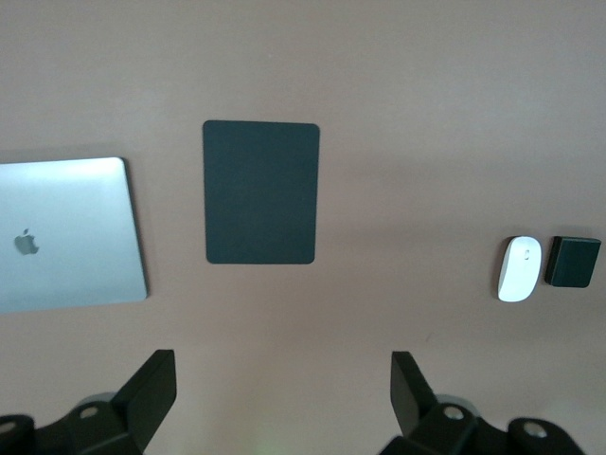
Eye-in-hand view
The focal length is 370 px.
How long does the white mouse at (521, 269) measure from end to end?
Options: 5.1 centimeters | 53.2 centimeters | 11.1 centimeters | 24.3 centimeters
11.1 centimeters
